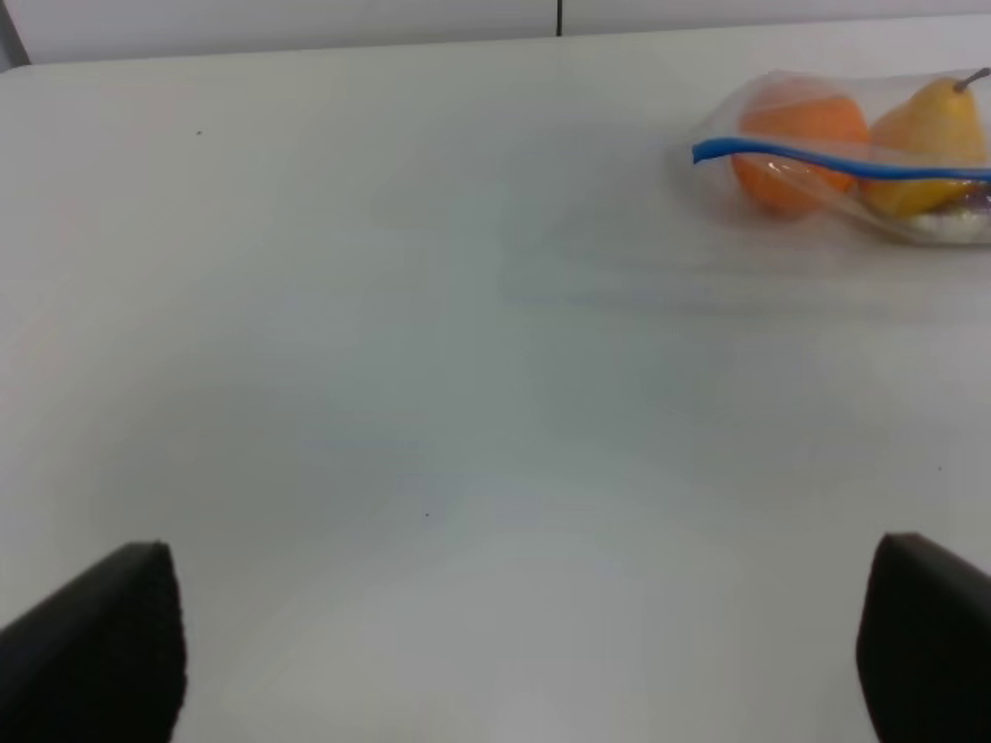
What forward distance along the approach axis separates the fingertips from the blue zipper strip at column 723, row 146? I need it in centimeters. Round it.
35 cm
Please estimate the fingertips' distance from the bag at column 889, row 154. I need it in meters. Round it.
0.39 m
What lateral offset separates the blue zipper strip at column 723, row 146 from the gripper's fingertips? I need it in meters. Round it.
right 0.10 m
